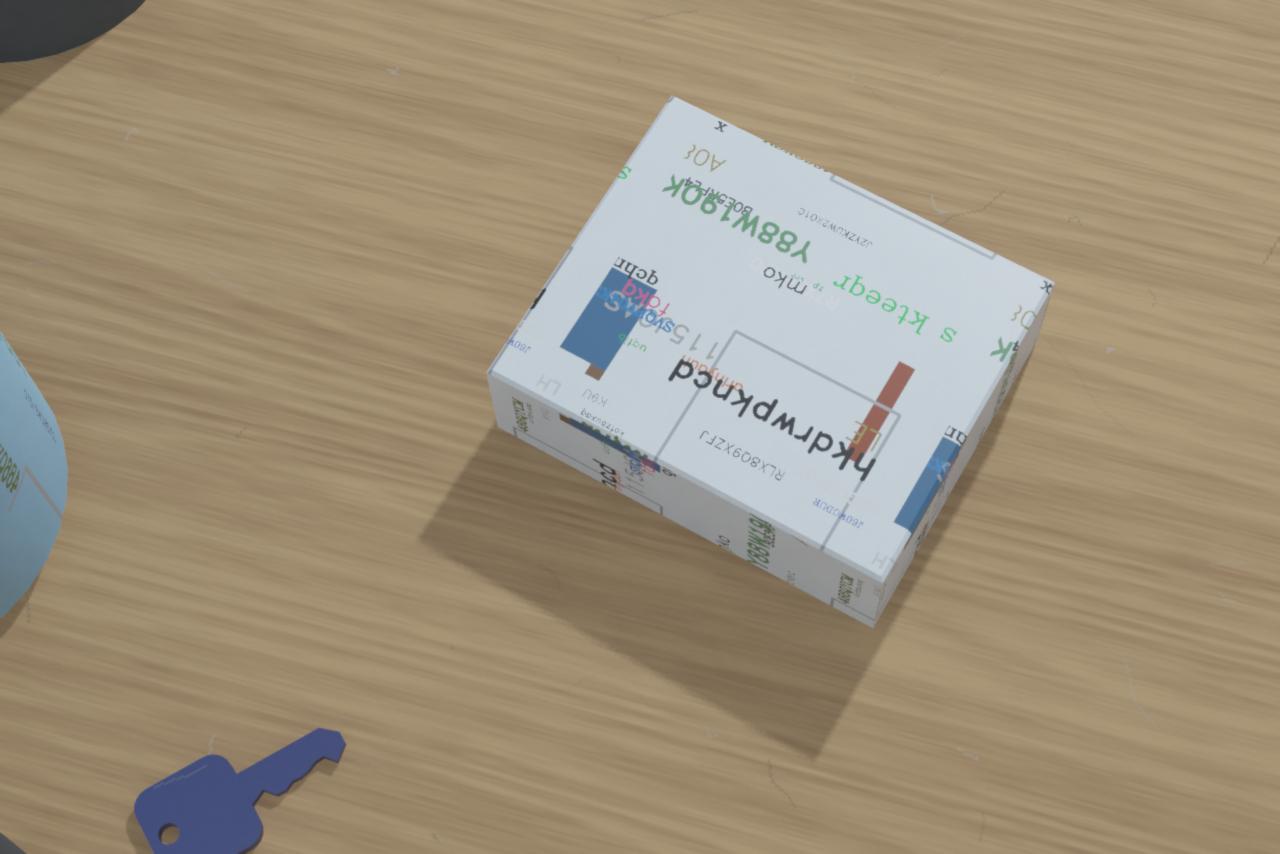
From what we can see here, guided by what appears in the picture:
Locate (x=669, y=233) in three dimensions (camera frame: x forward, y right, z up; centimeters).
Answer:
(44.2, 0.6, 3.8)

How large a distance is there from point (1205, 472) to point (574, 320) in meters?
0.129

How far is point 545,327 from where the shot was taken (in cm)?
43.4

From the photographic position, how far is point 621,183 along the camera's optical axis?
17.57 inches

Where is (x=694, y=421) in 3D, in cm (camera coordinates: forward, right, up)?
(42.6, 1.0, 0.1)

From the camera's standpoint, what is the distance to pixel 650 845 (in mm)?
422

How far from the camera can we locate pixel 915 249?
0.439m

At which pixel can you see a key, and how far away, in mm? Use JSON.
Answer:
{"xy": [227, 797], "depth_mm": 425}

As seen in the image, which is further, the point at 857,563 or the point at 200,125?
the point at 200,125

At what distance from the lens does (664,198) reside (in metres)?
0.445

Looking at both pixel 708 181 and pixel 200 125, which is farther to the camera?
pixel 200 125

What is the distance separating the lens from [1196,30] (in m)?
0.489

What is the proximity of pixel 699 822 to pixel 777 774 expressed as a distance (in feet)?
0.057

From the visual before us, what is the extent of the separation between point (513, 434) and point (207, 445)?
62 millimetres

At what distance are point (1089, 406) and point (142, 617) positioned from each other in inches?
7.56

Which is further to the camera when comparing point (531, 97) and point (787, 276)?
point (531, 97)

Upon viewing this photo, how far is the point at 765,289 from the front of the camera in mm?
436

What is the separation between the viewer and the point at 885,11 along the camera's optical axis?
49.3 cm
